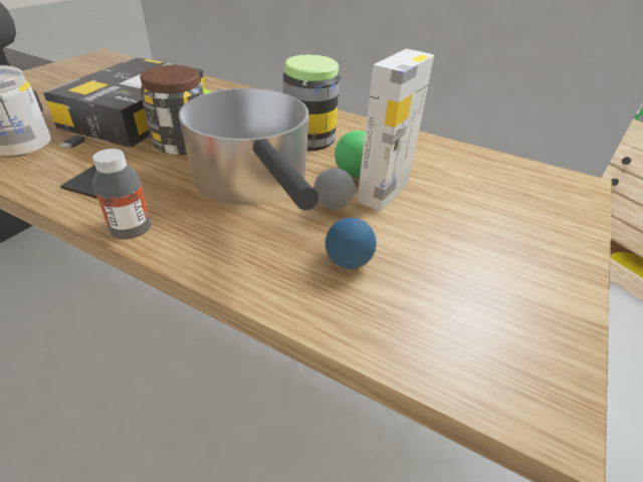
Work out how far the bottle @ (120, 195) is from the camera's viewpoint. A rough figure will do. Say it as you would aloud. Forty-six centimetres
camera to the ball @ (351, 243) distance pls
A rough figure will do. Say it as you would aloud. Forty-three centimetres
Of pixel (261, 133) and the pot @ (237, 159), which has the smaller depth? The pot @ (237, 159)
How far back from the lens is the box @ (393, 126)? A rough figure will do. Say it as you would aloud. Forty-eight centimetres
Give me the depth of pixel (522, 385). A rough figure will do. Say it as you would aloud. Thirty-seven centimetres
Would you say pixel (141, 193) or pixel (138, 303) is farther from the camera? Pixel (138, 303)
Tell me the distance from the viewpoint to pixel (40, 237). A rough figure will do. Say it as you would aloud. One hundred fifty-five centimetres
